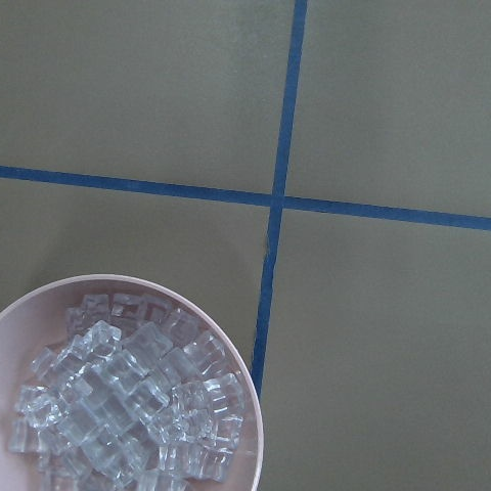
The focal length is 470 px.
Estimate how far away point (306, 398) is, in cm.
38.1
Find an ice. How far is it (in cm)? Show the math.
Location: (180, 324)
Edge pixels: (169, 314), (194, 340)
Size in pixels = √((194 − 169)² + (340 − 314)²) = 36 px
Physical size ≈ 2.5 cm
Depth = focal length × physical size ÷ size in pixels = 470 × 2.5 ÷ 36 = 32.6 cm
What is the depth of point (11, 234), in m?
0.405
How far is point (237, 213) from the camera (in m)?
0.391
